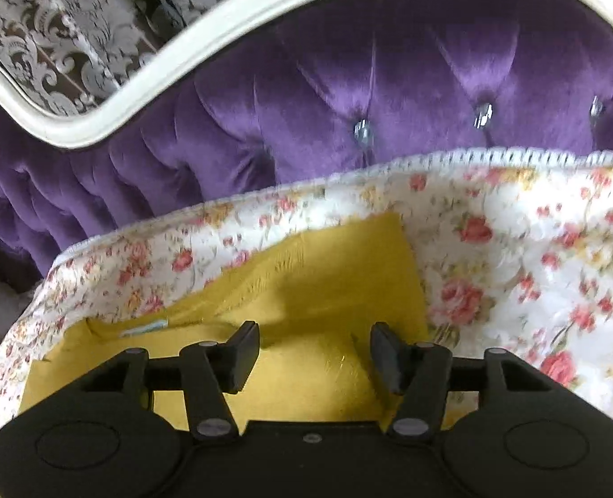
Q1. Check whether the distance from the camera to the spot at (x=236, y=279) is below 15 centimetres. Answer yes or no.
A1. no

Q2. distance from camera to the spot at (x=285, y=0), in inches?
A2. 8.2 inches

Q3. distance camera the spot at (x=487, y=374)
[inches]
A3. 2.9 inches

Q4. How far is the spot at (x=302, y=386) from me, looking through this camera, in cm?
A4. 16.1 centimetres

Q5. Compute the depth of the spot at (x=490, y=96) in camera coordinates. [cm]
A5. 19.3 centimetres

